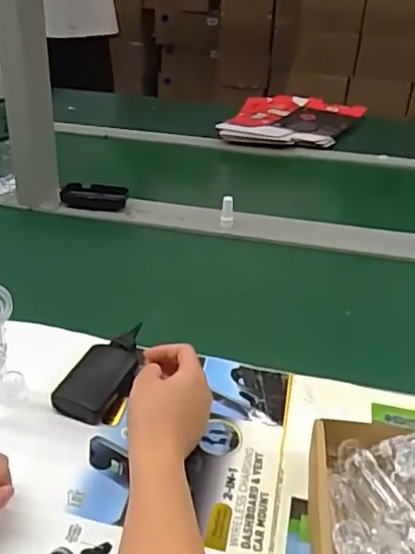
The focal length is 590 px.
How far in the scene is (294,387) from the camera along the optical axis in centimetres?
62.9

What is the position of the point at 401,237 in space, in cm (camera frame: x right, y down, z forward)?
(29.8, -6.2, 92.7)

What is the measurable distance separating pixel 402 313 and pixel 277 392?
393 millimetres

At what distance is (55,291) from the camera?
3.546ft

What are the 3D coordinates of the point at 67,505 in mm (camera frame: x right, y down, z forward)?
(-116, 189, 491)

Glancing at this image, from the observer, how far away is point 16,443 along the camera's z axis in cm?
53.8

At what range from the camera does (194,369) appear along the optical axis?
0.527 metres

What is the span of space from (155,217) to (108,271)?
0.129m

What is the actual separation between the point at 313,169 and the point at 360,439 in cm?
88.3

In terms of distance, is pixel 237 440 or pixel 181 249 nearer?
pixel 237 440

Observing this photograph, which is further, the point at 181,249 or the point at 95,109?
the point at 95,109

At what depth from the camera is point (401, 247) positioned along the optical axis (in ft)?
2.982

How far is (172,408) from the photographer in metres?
0.504

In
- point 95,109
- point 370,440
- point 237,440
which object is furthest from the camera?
point 95,109

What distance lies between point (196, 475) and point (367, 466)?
0.147m

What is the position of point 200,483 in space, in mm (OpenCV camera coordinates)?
(-6, 183, 529)

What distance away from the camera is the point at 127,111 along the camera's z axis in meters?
1.570

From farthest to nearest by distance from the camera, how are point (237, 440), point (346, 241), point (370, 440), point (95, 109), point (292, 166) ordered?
point (95, 109) > point (292, 166) > point (346, 241) > point (237, 440) > point (370, 440)

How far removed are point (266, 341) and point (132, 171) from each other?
1.942ft

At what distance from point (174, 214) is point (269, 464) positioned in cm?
54.6

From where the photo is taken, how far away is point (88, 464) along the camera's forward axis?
528 millimetres

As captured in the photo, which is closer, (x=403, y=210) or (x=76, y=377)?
(x=76, y=377)

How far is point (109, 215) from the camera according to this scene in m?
0.973
